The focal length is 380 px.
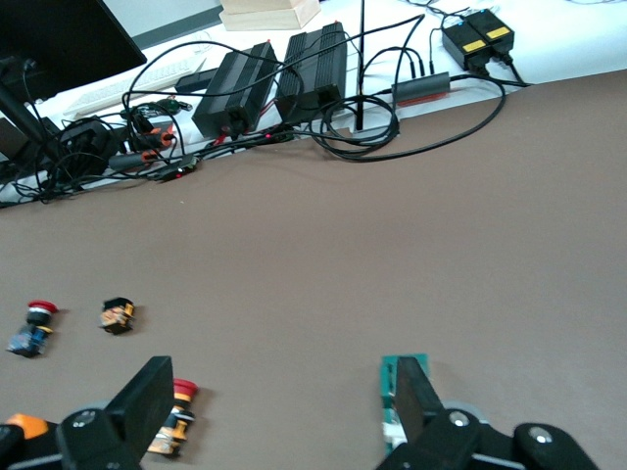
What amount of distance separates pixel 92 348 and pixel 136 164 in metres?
0.399

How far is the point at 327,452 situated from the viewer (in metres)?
0.358

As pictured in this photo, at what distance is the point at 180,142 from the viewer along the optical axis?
769 mm

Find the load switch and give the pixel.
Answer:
(389,376)

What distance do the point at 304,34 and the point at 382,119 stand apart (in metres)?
0.323

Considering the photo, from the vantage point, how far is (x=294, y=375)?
0.415m

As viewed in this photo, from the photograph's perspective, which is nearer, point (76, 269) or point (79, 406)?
point (79, 406)

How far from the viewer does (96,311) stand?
1.889 ft

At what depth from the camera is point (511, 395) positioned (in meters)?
0.338

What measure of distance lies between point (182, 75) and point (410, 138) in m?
0.723

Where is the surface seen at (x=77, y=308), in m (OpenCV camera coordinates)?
(-0.376, 0.110, 0.594)

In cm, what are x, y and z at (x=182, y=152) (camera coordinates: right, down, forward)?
(-27.0, -17.6, 76.4)

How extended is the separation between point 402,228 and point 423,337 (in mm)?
149

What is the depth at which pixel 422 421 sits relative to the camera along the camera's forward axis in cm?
11.5

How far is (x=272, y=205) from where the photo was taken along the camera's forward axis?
0.593m

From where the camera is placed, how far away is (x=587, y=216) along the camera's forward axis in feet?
1.368

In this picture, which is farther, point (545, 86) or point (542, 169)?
point (545, 86)

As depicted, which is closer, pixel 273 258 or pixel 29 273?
pixel 273 258
